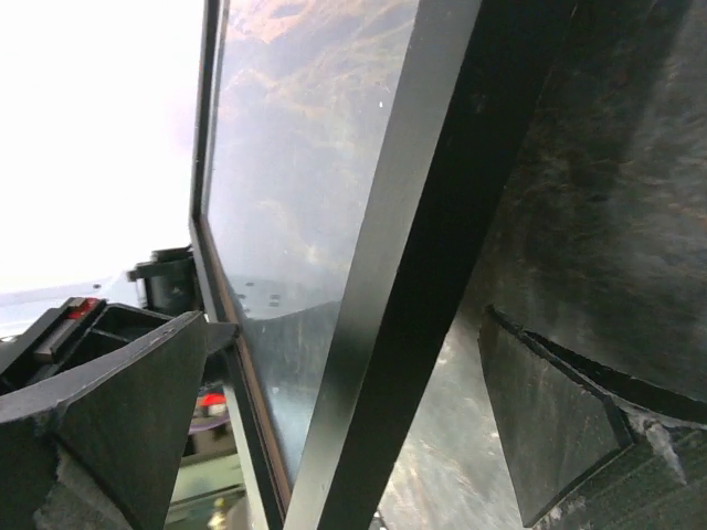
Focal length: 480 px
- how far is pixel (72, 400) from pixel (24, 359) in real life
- ~7.8 inches.
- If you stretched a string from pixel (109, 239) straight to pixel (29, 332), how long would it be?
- ~26.5 inches.
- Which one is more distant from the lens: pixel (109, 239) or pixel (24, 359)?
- Pixel (109, 239).
